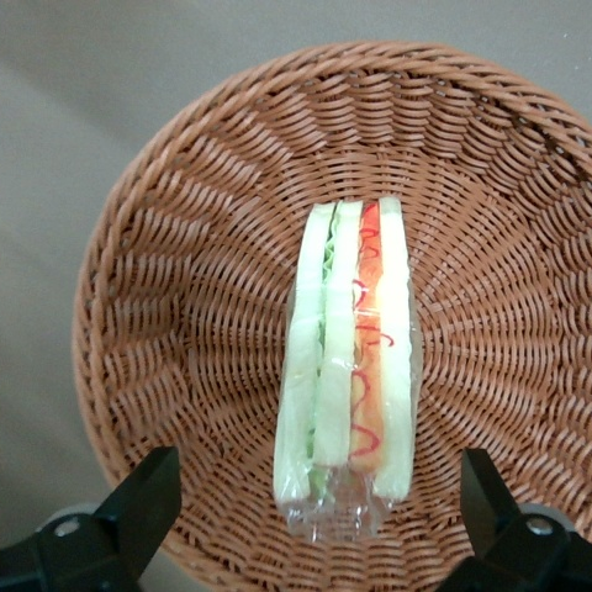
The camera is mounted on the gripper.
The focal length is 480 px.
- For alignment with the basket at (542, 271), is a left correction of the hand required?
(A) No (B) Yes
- (A)
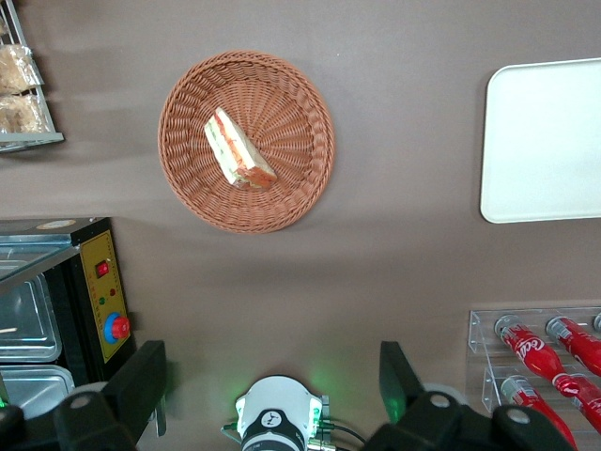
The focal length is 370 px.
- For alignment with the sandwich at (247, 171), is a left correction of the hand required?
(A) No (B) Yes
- (B)
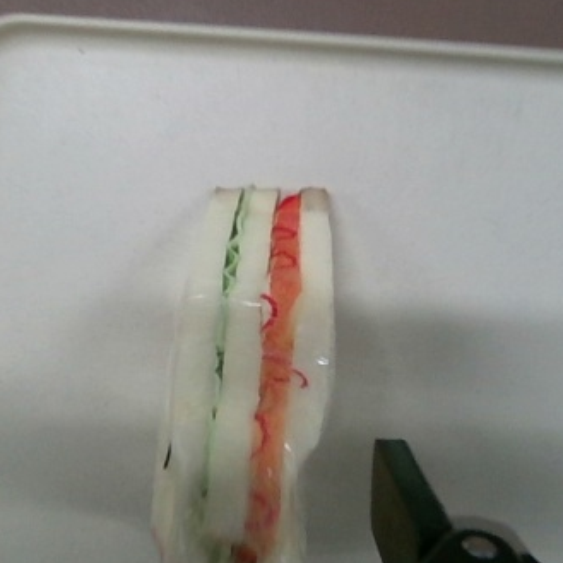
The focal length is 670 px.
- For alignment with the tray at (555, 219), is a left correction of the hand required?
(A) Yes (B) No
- (B)
